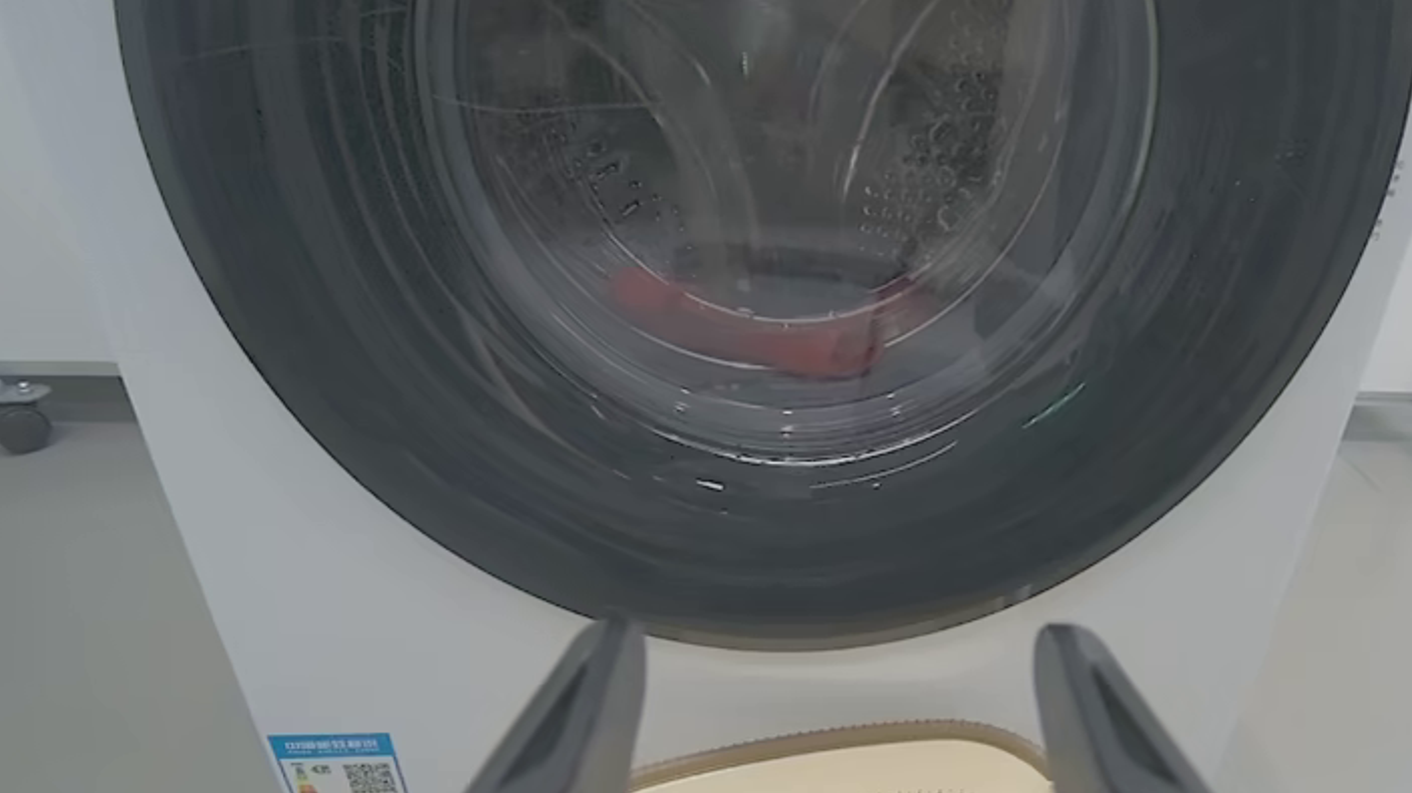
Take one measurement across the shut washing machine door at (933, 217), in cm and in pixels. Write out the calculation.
Real size ≈ 45.6 cm
Edge pixels: (169, 217), (1376, 217)
Size in pixels = 1376 − 169 = 1207 px
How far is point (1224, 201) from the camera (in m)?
0.394
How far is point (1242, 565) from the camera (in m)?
0.531
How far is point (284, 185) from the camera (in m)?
0.349
